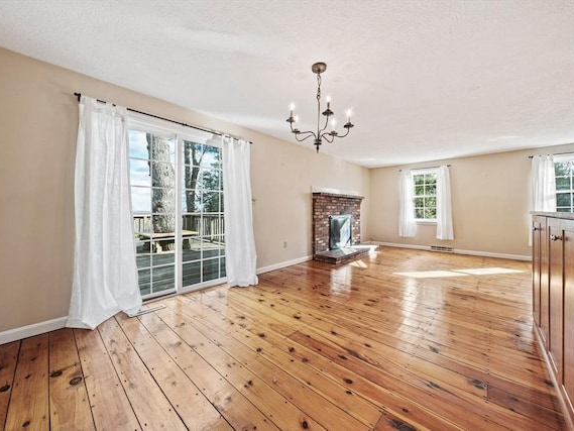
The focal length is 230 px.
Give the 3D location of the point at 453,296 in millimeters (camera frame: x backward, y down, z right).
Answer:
(-3003, 1017, 2088)

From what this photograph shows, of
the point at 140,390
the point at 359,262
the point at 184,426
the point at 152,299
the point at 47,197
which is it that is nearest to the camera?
the point at 184,426

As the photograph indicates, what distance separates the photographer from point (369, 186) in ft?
24.3

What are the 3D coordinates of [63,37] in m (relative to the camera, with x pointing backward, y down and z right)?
(-1.73, -1.37, -1.73)

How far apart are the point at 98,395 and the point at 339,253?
4364mm

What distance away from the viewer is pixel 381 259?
5086 millimetres

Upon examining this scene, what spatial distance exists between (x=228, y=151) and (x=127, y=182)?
4.49 feet

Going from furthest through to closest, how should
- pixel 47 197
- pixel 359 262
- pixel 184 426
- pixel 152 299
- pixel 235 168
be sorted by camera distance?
pixel 359 262 > pixel 235 168 > pixel 152 299 > pixel 47 197 > pixel 184 426

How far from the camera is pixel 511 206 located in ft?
17.1

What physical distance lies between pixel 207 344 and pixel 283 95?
8.63 ft

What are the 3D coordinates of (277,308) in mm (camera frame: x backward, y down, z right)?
(-2574, 1029, -108)

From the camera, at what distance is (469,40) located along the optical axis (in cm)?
183

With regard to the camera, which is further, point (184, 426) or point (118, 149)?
point (118, 149)

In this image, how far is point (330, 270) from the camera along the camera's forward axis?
4221mm

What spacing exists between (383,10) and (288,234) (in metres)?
3.44

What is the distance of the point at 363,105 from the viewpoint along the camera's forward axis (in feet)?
9.72

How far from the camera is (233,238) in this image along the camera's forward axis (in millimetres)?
3338

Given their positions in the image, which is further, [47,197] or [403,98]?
[403,98]

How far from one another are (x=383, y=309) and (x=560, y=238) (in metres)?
1.61

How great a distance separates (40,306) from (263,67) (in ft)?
9.67

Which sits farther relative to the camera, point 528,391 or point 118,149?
point 118,149

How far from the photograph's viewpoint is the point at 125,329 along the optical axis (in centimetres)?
209

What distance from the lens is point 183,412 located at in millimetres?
1248
